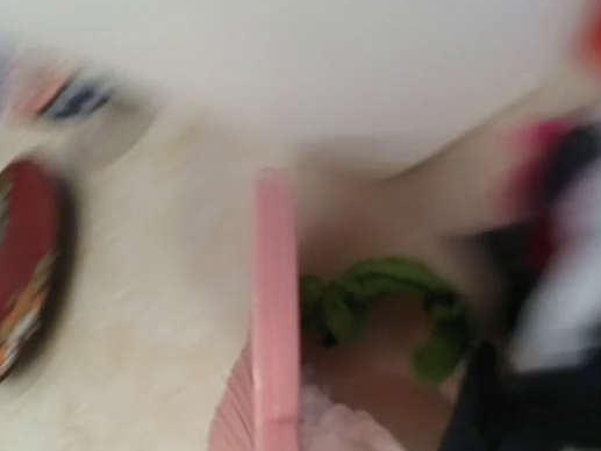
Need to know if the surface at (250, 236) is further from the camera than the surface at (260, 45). yes
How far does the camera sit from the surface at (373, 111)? Somewhere near 0.164 meters.
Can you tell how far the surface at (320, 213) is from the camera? Depth: 0.229 meters.
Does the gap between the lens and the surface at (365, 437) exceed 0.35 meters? no
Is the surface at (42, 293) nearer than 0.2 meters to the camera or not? no
